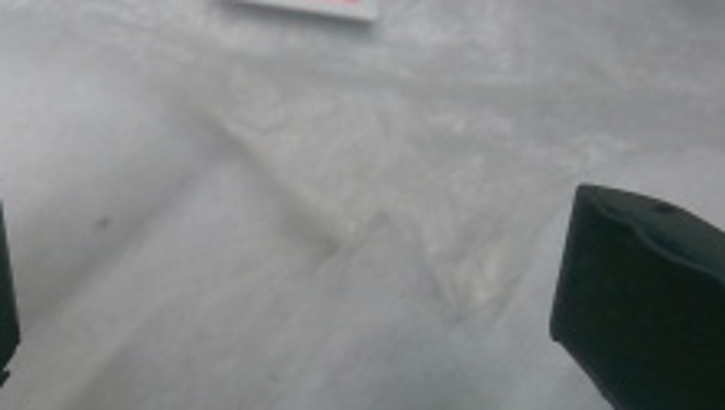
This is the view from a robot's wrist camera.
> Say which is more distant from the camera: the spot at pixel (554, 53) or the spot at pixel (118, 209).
the spot at pixel (554, 53)
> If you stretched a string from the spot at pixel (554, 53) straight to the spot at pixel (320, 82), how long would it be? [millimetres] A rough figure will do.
53 mm
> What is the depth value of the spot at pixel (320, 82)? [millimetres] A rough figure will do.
148 mm
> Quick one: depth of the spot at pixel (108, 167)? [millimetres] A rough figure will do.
129 mm
